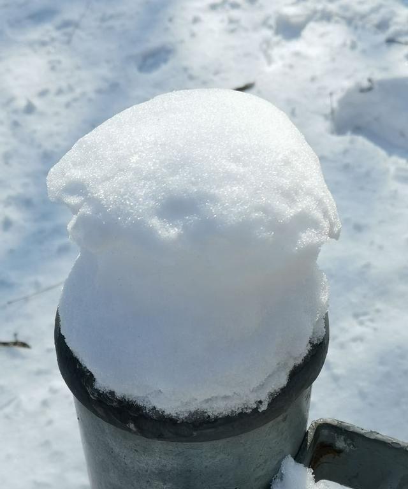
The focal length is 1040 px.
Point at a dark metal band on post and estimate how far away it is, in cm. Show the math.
Position in the image: (197, 419)
Endpoints: (73, 394), (295, 398)
Apparent span = sqrt((295 - 73)^2 + (398 - 394)^2) = 222 px
True span ≈ 5.7 cm
Distance from the camera = focal length * true span / apparent span = 1040 * 5.7 / 222 = 26.7 cm
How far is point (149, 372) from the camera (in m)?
0.259
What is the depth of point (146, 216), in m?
0.254
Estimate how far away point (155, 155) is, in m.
0.263
